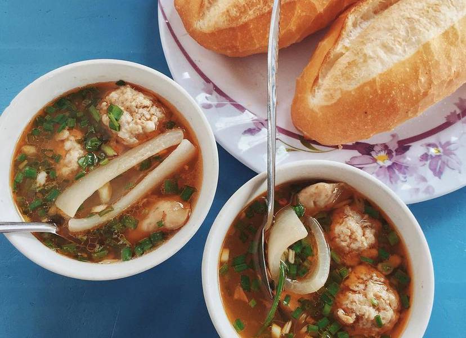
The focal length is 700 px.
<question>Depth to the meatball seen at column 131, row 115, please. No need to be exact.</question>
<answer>~15 inches</answer>
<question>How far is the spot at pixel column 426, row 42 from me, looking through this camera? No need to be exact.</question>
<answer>~17 inches</answer>
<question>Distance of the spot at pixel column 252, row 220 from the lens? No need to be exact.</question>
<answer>~15 inches</answer>
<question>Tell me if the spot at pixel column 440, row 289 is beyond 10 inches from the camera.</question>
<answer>yep</answer>
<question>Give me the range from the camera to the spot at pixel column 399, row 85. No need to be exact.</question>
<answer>~17 inches</answer>
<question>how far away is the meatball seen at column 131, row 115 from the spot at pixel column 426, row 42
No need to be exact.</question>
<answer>~7 inches</answer>
